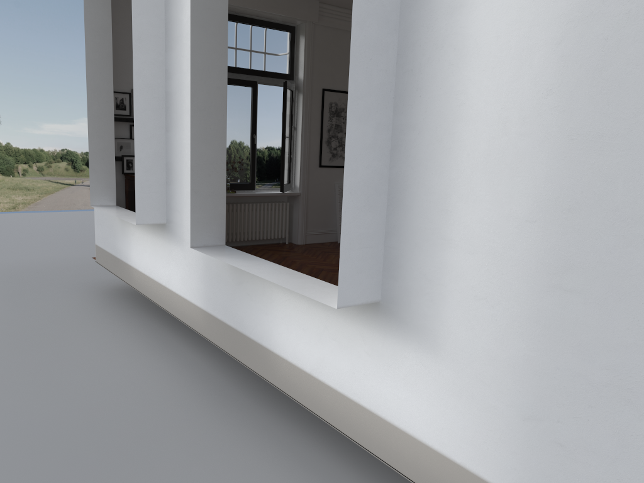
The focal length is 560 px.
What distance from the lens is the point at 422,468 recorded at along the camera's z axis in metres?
2.86

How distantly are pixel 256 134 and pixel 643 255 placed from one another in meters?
7.81

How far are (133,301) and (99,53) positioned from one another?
9.99 feet

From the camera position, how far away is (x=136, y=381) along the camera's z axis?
4886mm

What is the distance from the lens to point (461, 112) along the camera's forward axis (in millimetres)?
2489

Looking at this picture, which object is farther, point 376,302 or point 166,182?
point 166,182

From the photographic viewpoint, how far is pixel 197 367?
5.24 meters

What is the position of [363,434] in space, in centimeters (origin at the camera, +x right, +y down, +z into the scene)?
(24, 105, 322)

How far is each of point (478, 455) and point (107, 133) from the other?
566 centimetres

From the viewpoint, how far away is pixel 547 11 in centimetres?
213

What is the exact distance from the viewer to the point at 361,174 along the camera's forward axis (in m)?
2.78

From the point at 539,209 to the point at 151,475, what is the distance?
283 cm

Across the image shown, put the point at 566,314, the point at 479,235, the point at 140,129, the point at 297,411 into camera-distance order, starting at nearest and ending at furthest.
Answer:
the point at 566,314
the point at 479,235
the point at 297,411
the point at 140,129

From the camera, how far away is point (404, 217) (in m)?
2.82

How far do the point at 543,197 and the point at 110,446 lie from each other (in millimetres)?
3249

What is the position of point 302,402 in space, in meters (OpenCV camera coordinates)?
(-0.13, 0.99, 3.72)

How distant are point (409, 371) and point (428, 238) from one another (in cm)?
71

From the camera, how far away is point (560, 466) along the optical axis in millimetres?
2227

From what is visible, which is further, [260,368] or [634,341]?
[260,368]

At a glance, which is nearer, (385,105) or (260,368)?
(385,105)

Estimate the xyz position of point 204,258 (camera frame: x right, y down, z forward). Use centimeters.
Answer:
(-101, 4, 481)

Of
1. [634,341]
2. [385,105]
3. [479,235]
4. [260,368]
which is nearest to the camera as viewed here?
[634,341]

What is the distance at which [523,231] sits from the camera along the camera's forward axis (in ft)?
7.48
